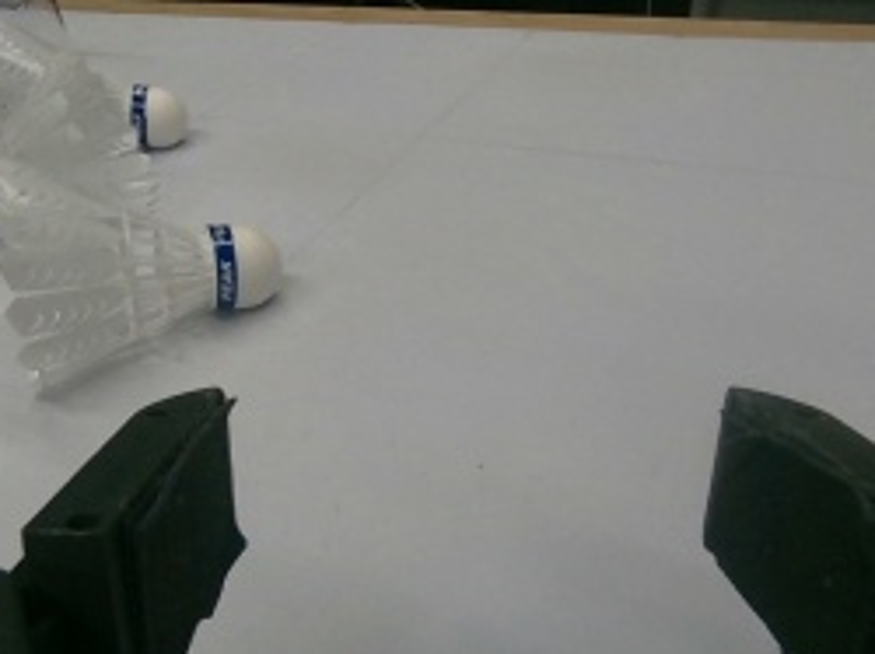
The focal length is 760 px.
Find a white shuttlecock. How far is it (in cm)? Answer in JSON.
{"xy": [110, 274], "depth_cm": 20.6}
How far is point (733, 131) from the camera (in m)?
0.31
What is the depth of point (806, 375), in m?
0.20
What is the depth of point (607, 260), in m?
0.25
